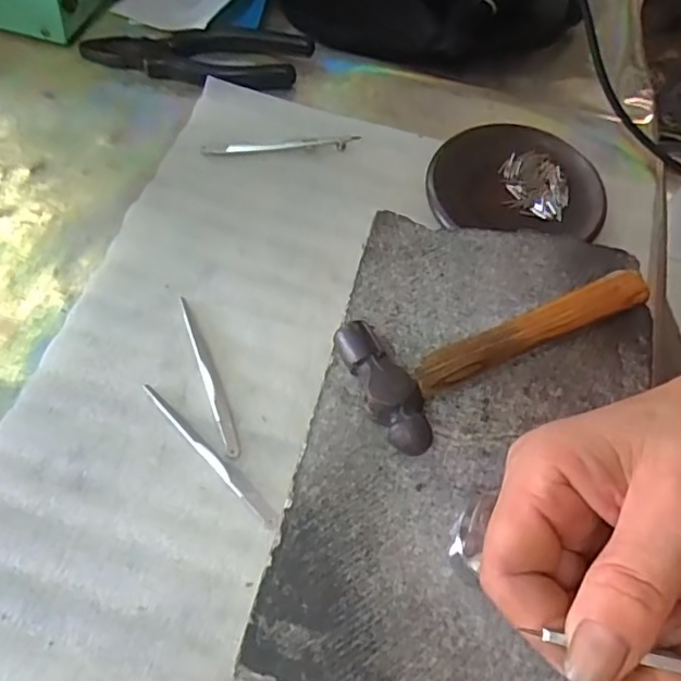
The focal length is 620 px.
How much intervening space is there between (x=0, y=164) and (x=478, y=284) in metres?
0.326

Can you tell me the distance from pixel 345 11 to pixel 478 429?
0.372m

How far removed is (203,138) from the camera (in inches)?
16.85

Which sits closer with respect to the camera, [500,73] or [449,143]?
[449,143]

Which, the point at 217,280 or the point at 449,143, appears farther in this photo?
the point at 449,143

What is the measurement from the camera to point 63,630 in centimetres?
27.8

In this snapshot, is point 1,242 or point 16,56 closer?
point 1,242

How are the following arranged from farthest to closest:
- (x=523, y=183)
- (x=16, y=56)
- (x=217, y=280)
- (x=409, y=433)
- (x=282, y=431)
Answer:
(x=16, y=56) > (x=523, y=183) > (x=217, y=280) > (x=282, y=431) > (x=409, y=433)

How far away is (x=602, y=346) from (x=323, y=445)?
146mm

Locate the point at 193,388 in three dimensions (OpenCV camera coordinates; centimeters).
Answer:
(-8.1, 2.7, 34.2)

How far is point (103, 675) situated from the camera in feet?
0.888

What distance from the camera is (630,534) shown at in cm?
17.8

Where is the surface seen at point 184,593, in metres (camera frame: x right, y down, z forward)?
(-0.073, 0.118, 0.289)

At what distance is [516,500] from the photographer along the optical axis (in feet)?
0.636

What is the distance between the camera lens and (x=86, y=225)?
39.2 centimetres

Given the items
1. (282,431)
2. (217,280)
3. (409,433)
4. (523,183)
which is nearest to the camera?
(409,433)

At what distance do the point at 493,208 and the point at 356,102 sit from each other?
0.440 feet

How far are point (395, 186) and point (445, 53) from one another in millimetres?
133

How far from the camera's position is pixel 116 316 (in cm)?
35.9

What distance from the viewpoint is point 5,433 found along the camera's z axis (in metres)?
0.319

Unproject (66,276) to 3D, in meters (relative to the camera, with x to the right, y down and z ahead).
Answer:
(-0.165, -0.038, 0.374)

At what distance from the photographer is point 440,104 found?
18.42 inches

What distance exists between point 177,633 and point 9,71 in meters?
0.414
